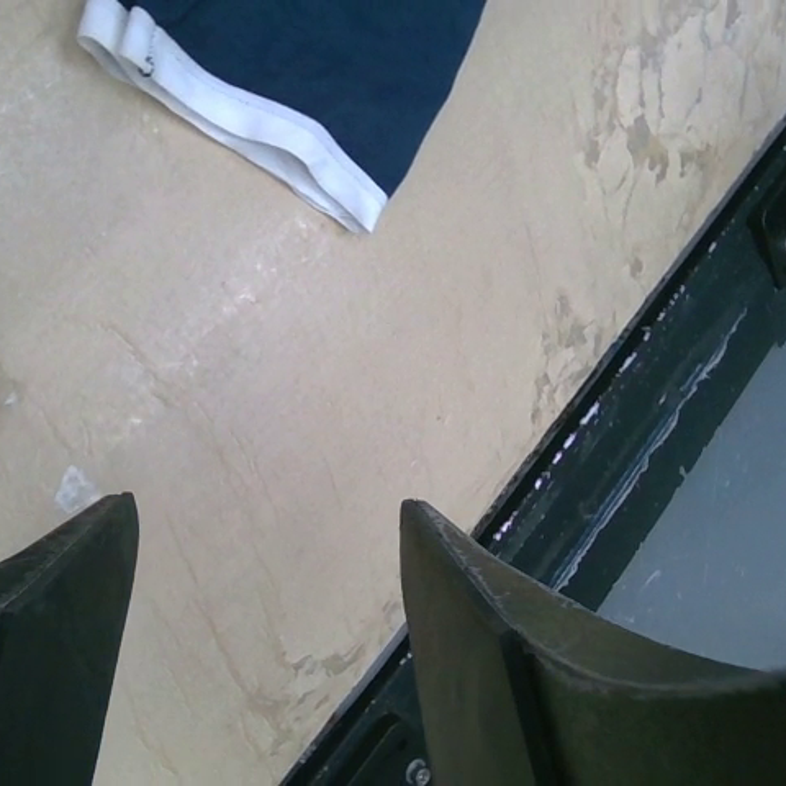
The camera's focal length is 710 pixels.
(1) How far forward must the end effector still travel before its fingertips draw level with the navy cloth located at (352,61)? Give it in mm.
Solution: Around 209 mm.
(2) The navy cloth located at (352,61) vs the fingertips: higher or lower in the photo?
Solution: Higher.
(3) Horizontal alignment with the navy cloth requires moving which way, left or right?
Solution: Right.
